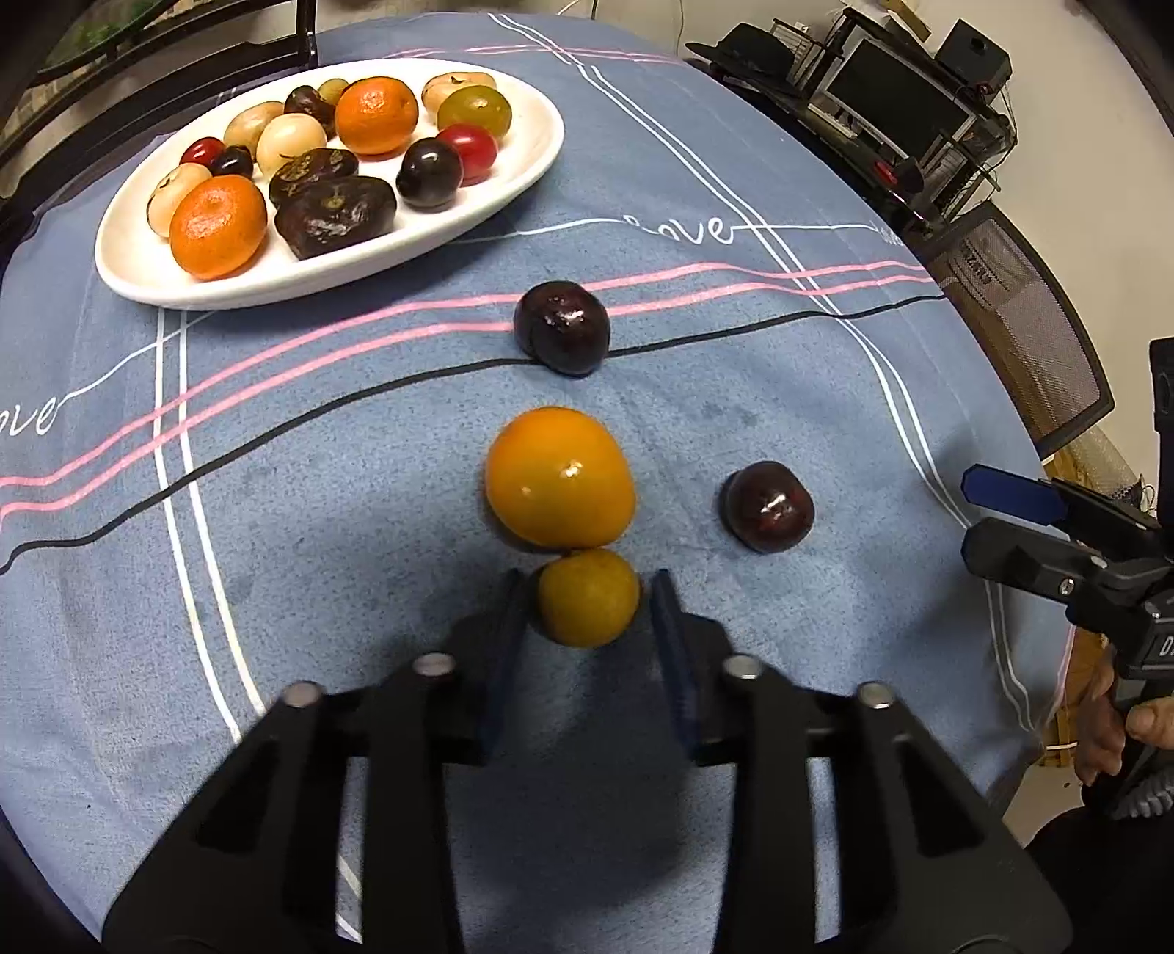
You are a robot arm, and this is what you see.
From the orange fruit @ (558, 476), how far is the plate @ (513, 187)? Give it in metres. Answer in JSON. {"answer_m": 0.114}
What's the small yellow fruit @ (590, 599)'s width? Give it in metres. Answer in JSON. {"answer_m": 0.027}
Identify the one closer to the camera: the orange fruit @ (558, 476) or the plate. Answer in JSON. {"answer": "orange fruit"}
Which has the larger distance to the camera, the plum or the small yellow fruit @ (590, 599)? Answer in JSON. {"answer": "plum"}
